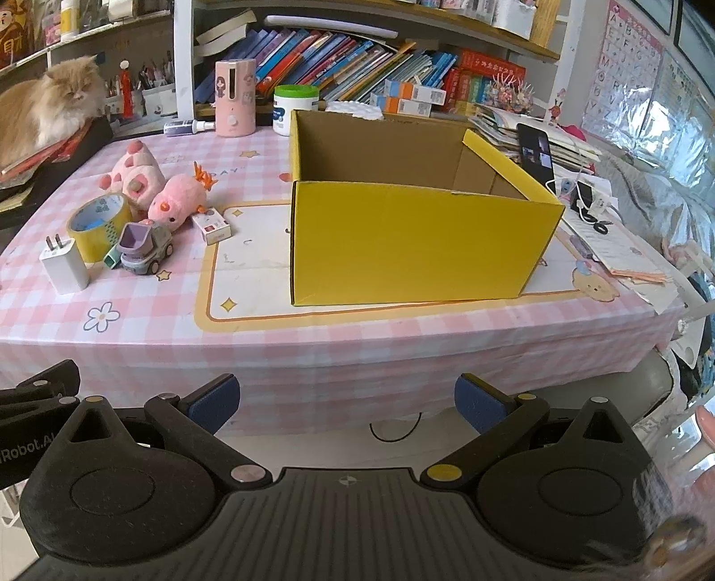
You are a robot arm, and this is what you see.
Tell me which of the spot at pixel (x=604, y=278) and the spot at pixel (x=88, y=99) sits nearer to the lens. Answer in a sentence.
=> The spot at pixel (x=604, y=278) and the spot at pixel (x=88, y=99) differ in depth, and the closer of them is the spot at pixel (x=604, y=278).
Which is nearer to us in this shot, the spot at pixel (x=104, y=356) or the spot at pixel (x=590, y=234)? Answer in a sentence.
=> Between the spot at pixel (x=104, y=356) and the spot at pixel (x=590, y=234), the lens is nearest to the spot at pixel (x=104, y=356).
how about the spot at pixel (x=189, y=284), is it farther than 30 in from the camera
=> nope
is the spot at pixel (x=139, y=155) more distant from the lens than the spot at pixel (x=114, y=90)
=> nope
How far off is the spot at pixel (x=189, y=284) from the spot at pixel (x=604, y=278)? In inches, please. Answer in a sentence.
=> The estimated distance from the spot at pixel (x=189, y=284) to the spot at pixel (x=604, y=278) is 22.0 in.
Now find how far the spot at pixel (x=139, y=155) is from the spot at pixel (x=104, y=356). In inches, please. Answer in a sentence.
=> The spot at pixel (x=104, y=356) and the spot at pixel (x=139, y=155) are 10.4 in apart.
